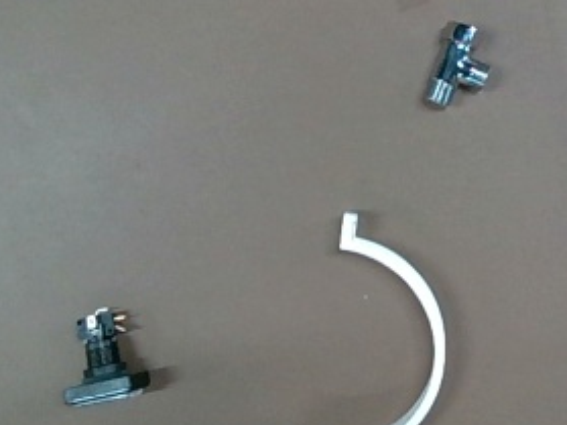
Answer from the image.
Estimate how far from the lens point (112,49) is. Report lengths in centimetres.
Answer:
That's 60.1 centimetres.
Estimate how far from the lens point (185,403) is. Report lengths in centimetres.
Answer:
That's 61.0 centimetres.
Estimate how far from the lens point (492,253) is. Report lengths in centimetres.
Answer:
That's 55.6 centimetres.
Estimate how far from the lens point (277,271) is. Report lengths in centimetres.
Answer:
That's 58.9 centimetres.
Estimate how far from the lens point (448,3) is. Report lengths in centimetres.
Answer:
That's 54.9 centimetres.
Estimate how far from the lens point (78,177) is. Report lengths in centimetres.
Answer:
That's 61.4 centimetres.
